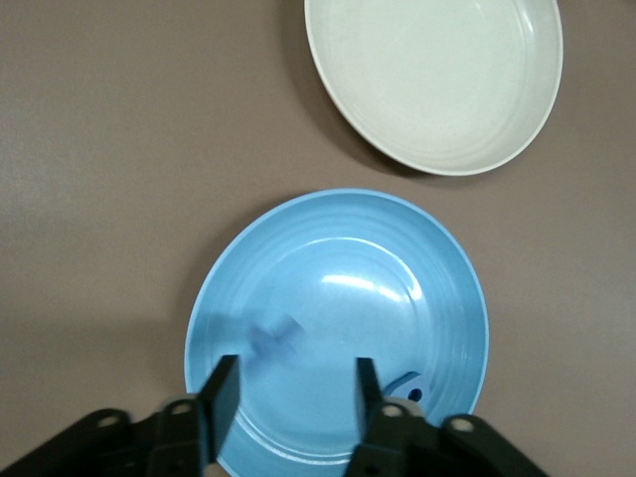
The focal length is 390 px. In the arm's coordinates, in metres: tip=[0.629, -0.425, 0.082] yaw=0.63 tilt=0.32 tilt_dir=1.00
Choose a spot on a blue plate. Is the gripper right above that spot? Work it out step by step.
Blue plate: at (345, 273)
Where the gripper would land: (266, 345)
Error right in the image ≈ 0.053 m
Error up in the image ≈ 0.043 m
Image right, in the arm's axes = (cos(yaw), sin(yaw)) = (cos(0.63), sin(0.63)) = (0.808, 0.589)
Image up, in the arm's axes = (-sin(yaw), cos(yaw)) = (-0.589, 0.808)
Move = error right × image right + error up × image up = 0.053 × (0.808, 0.589) + 0.043 × (-0.589, 0.808) = (0.017, 0.066) m
Target = tip + move = (0.629, -0.425) + (0.017, 0.066) = (0.646, -0.359) m
Length of the move = √(0.017² + 0.066²) = 0.068 m
Lined up (within 0.02 m)? 0.068 ≥ 0.02, so no
